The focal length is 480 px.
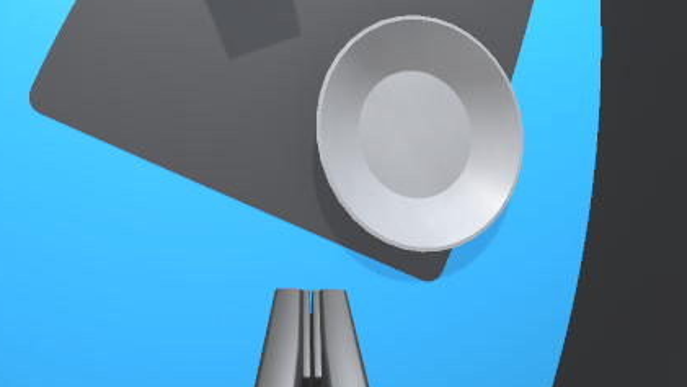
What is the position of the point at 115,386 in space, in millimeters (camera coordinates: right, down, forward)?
(-158, 135, 289)

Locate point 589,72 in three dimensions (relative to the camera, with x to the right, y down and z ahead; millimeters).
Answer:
(246, -120, 424)

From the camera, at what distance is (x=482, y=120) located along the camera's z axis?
0.368m

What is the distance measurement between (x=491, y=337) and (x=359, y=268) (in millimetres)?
142

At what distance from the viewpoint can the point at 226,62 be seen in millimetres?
311

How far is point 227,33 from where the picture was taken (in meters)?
0.311

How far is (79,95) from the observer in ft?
0.915

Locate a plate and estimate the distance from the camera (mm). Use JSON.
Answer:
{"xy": [420, 133], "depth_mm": 355}

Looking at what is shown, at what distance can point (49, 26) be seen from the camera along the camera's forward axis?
0.887 ft

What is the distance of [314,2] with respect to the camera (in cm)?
33.1

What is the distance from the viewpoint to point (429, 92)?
0.357 meters

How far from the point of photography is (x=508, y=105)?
36.1 cm
